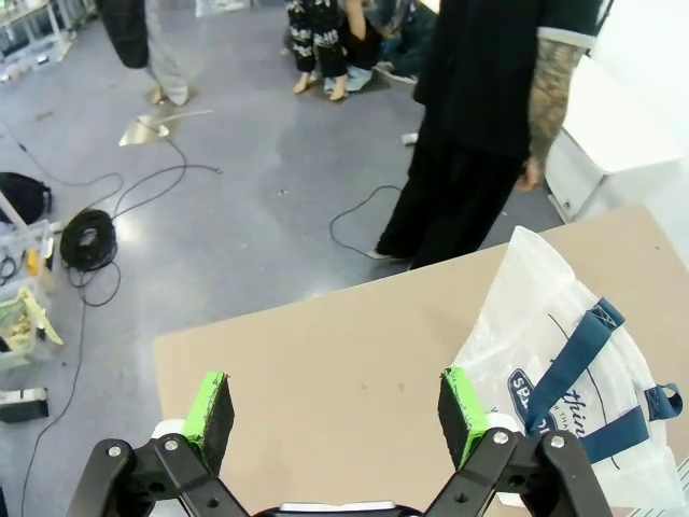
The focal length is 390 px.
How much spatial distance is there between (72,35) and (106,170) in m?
2.85

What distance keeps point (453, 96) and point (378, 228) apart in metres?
1.08

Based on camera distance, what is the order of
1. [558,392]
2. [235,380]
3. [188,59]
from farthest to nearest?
[188,59] > [235,380] > [558,392]

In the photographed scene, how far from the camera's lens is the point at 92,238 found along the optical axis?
175.0 cm

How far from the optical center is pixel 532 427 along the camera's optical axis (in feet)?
1.52

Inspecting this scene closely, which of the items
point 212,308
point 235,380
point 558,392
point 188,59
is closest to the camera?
point 558,392

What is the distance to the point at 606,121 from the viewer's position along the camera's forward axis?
0.95m

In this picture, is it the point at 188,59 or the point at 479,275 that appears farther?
the point at 188,59

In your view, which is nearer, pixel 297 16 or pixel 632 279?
pixel 632 279

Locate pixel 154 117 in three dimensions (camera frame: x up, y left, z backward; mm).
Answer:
(1100, 1349, -2260)

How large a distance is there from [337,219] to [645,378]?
165.3 centimetres

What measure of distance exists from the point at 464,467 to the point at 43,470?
6.594 ft

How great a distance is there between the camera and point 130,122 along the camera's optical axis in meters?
2.25

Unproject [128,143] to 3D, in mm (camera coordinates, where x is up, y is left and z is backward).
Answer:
(879, 1452, -2132)

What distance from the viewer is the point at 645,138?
940 millimetres

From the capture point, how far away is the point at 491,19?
59.0 centimetres

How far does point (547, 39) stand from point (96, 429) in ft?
6.52

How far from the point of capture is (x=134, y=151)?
2099 millimetres

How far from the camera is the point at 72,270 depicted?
5.534ft

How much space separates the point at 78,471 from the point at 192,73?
273.6cm

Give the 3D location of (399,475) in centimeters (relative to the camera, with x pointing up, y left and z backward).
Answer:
(-29.5, -7.2, -53.0)

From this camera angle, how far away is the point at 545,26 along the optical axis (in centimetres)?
54.2

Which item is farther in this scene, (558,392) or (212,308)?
(212,308)
